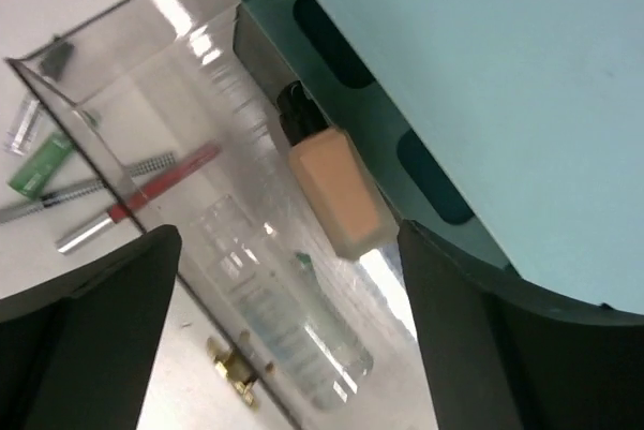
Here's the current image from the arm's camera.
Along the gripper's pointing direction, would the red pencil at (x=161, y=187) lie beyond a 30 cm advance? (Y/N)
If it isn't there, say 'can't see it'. N
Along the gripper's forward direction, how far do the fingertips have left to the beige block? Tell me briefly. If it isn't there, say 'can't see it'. Approximately 5.6 cm.
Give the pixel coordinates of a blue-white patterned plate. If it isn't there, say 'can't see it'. can't see it
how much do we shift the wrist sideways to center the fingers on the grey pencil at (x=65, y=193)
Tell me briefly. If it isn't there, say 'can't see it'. Approximately 16.3 cm left.
